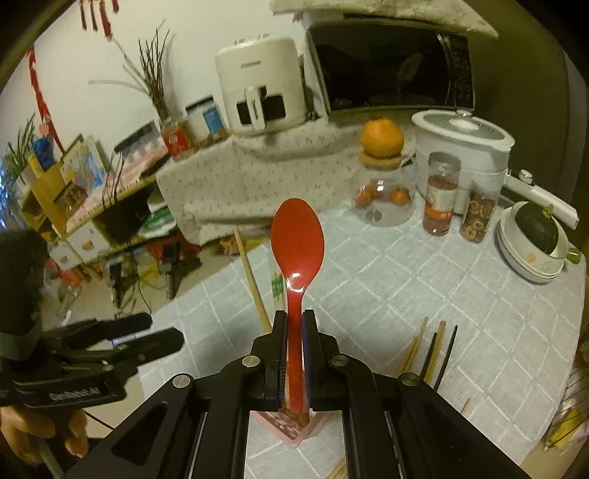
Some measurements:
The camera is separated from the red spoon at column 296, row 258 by 13.3 centimeters.
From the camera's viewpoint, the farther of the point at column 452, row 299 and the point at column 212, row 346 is the point at column 212, row 346.
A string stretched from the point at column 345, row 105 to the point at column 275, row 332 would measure 55.6 centimeters.
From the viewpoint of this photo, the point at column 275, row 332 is 10.1 centimeters away.
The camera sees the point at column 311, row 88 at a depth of 49.7 centimeters.
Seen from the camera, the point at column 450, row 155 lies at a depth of 28.4 centimeters.
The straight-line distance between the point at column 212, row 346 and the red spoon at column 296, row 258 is 27.8 centimeters.
